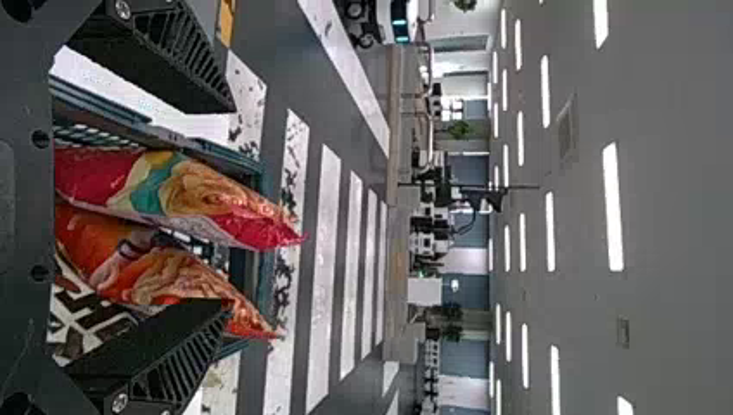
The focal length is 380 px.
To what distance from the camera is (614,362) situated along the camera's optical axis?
3.631 m

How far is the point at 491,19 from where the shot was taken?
11.935m

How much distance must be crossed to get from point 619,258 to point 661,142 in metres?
1.190

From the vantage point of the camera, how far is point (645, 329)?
10.135 ft

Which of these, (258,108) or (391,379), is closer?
(258,108)

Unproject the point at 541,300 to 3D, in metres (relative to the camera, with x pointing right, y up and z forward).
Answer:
(3.089, -1.664, 6.581)

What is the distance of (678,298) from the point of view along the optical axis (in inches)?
104.13

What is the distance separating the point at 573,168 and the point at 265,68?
4.340m

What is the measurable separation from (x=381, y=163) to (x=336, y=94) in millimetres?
2348

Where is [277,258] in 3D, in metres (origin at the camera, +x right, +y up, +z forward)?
(-0.586, -0.347, 2.465)

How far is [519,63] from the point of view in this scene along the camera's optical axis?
8876 mm

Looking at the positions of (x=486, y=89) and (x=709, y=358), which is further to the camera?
(x=486, y=89)

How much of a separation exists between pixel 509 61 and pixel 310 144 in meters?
9.104

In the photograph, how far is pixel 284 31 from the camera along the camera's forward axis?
2547 millimetres

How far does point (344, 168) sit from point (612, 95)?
2.842 metres

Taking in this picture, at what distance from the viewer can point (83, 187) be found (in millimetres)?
282

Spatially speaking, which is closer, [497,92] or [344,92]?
[344,92]

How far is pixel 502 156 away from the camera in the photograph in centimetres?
1108.6

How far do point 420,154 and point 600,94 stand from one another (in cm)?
509.9

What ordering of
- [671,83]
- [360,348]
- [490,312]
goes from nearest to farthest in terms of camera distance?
[671,83] < [360,348] < [490,312]

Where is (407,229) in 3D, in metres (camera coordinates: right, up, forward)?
(0.843, -0.488, 7.850)

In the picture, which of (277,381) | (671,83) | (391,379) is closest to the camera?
(277,381)

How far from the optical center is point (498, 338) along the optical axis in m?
11.864
